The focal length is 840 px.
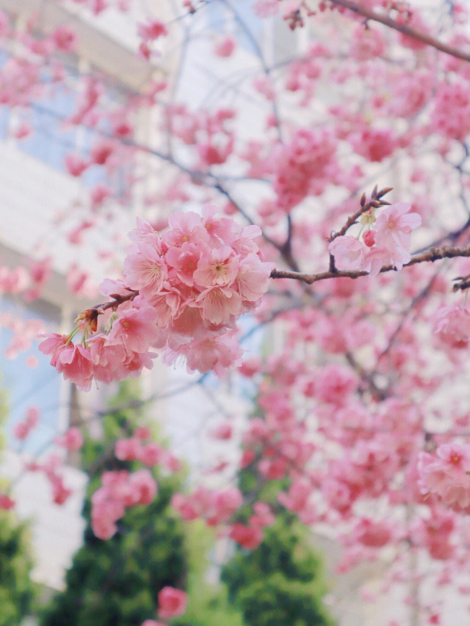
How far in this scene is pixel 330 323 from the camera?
612 cm

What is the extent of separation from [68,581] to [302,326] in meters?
2.85

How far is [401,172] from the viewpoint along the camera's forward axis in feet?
40.8

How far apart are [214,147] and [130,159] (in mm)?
3623

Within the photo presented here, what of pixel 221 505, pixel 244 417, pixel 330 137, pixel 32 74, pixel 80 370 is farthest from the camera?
pixel 244 417

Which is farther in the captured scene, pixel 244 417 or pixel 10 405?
pixel 244 417

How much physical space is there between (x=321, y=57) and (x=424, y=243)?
4515mm

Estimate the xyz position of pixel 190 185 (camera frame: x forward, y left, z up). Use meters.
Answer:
(9.65, 0.52, 1.48)

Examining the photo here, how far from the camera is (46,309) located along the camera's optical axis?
356 inches

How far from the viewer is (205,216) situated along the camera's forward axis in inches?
71.0

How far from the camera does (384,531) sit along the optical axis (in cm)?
580

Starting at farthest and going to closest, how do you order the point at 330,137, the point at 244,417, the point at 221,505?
the point at 244,417, the point at 221,505, the point at 330,137

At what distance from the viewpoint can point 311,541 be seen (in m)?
10.4

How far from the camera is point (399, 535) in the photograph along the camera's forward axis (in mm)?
6396

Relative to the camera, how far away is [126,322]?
70.6 inches

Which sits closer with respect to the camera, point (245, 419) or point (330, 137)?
point (330, 137)

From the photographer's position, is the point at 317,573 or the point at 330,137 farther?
the point at 317,573

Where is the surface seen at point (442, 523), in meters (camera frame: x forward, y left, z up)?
(4.58, -1.13, -1.15)

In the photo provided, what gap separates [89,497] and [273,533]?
2069 millimetres

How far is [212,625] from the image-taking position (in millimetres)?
6713

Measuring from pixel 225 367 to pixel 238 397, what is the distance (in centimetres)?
855

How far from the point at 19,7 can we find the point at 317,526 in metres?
7.28

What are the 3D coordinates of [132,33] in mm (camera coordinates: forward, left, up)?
(10536, 1302, 3542)
